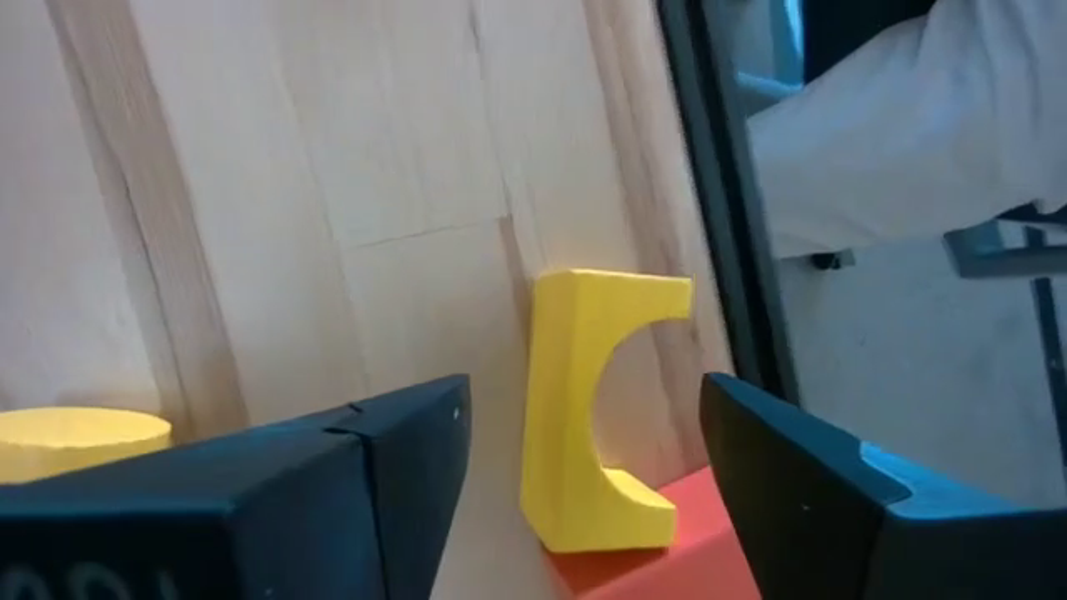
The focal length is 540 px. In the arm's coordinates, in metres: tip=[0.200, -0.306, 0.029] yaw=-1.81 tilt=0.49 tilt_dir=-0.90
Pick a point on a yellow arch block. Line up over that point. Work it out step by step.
Yellow arch block: pixel (576, 402)
Spot straight below the gripper: (578, 395)
Offset right in the picture: about -0.001 m
Offset up in the picture: about -0.001 m
Picture right, in the arm's axes = (cos(yaw), sin(yaw)) = (cos(-1.81), sin(-1.81)) = (-0.237, -0.972)
Picture up, in the arm's axes = (-sin(yaw), cos(yaw)) = (0.972, -0.237)
Move = offset right * picture right + offset up * picture up = -0.001 * (-0.237, -0.972) + (-0.001) * (0.972, -0.237) = (-0.001, 0.001) m
Target = tip + move = (0.200, -0.306) + (-0.001, 0.001) = (0.199, -0.305) m
Distance to move = sqrt((-0.001)^2 + 0.001^2) = 0.001 m
Lined up before moving (within 0.02 m)? 0.001 < 0.02, so yes
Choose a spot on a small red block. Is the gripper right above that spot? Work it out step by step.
Small red block: pixel (684, 519)
Spot straight below the gripper: (578, 395)
Offset right in the picture: about 0.032 m
Offset up in the picture: about -0.032 m
Picture right, in the arm's axes = (cos(yaw), sin(yaw)) = (cos(-1.81), sin(-1.81)) = (-0.237, -0.972)
Picture up, in the arm's axes = (-sin(yaw), cos(yaw)) = (0.972, -0.237)
Move = offset right * picture right + offset up * picture up = 0.032 * (-0.237, -0.972) + (-0.032) * (0.972, -0.237) = (-0.039, -0.024) m
Target = tip + move = (0.200, -0.306) + (-0.039, -0.024) = (0.161, -0.330) m
Distance to move = sqrt((-0.039)^2 + (-0.024)^2) = 0.046 m
Lined up (within 0.02 m)? 0.046 >= 0.02, so no
